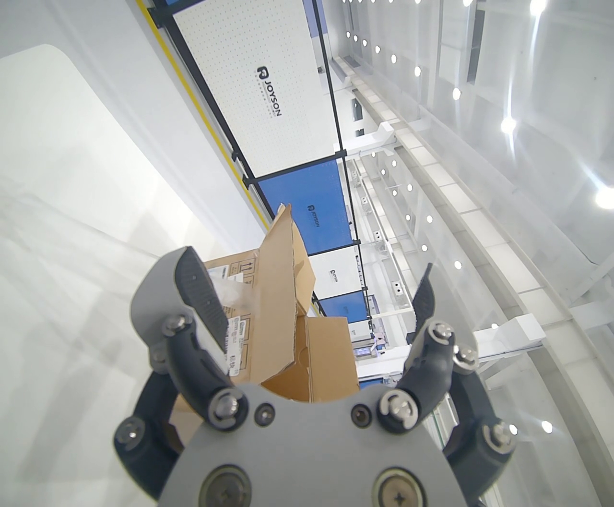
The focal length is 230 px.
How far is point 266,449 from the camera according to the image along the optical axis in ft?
0.162

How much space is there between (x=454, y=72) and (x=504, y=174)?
231.5 centimetres

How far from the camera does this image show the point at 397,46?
5761 millimetres

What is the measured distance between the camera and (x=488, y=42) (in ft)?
11.619

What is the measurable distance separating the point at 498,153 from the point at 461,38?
2.295m

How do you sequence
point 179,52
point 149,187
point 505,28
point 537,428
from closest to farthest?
point 149,187 < point 179,52 < point 505,28 < point 537,428

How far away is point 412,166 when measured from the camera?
21.004 ft

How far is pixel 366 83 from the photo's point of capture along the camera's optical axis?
7.401 metres

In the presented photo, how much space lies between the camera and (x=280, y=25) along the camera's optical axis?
5.365ft

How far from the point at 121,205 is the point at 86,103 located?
153 mm

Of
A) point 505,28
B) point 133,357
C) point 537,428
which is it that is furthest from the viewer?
point 537,428

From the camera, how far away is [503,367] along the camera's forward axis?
4656mm

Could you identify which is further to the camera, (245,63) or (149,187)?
(245,63)

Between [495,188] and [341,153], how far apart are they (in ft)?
12.858

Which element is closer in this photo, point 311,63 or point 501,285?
point 311,63

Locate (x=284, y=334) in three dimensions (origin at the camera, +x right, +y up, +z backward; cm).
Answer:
(-3.0, -8.7, -24.6)

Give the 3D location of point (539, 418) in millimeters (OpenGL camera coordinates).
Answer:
(4238, -3108, -3819)

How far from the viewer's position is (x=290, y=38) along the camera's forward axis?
170.4 centimetres

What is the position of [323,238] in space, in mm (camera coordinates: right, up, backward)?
(151, 215, -3366)

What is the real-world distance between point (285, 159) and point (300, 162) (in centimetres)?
16.4

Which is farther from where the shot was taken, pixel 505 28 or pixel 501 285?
pixel 501 285

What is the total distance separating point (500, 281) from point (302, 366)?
5.502 m

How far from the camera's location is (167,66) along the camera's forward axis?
1.587m
